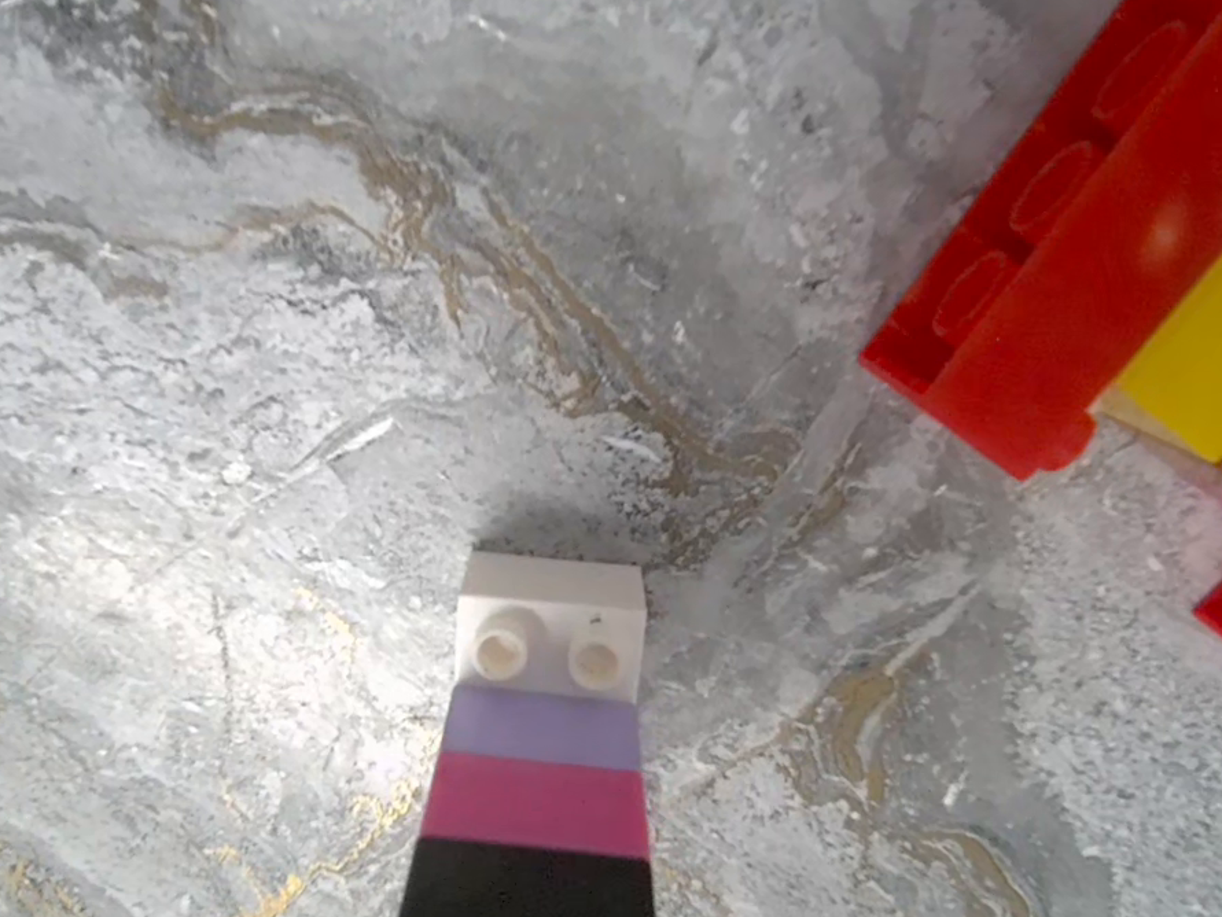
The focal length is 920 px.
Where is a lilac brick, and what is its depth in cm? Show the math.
Pixel: (523, 725)
Edges: (446, 716), (638, 737)
Span in the image = √((638 − 446)² + (737 − 716)²) = 193 px
Actual span ≈ 3.0 cm
Distance from the camera = focal length × actual span ÷ span in the image = 920 × 3.0 ÷ 193 = 14.3 cm
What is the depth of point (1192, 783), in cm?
17.8
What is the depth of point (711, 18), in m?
0.14
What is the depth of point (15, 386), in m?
0.16
